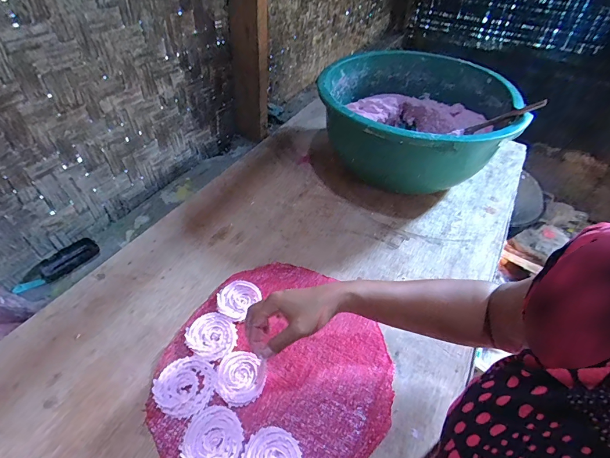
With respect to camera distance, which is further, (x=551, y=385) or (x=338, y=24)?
(x=338, y=24)

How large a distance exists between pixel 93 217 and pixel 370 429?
0.73 metres

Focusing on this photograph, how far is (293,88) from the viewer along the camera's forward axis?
1.29 meters

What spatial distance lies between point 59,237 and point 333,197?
605 millimetres

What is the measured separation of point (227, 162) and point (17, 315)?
60.5 cm

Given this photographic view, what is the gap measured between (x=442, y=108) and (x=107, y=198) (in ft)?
2.88

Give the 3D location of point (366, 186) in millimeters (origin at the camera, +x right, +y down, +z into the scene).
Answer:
(143, -100, 790)

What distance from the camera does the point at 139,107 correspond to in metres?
0.78

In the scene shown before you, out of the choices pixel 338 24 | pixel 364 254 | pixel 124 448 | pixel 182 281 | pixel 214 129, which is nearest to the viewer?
pixel 124 448

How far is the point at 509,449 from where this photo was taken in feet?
0.80

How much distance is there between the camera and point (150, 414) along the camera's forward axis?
45.4 cm

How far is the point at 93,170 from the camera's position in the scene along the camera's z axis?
2.435 feet

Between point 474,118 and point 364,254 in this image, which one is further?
point 474,118

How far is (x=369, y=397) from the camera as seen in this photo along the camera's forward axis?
481 mm

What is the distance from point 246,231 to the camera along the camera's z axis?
27.93 inches

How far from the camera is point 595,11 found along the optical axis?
152.7 centimetres

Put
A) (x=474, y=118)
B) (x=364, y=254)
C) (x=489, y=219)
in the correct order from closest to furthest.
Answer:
(x=364, y=254) < (x=489, y=219) < (x=474, y=118)

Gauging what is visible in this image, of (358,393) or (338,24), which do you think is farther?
(338,24)

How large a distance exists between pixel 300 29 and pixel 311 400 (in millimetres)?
1154

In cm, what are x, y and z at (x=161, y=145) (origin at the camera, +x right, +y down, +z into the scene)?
(-37.2, -21.7, 87.5)

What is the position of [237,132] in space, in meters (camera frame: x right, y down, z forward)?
(-0.209, -0.299, 1.051)

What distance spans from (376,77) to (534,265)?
54.90 inches

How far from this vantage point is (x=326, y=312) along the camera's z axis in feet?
1.36
